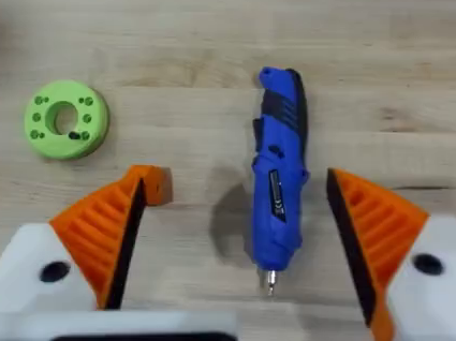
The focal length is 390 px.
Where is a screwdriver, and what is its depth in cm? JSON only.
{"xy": [281, 124], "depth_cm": 38.6}
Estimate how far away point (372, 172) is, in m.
0.41
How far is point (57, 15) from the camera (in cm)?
46.3
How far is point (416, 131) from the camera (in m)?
0.41
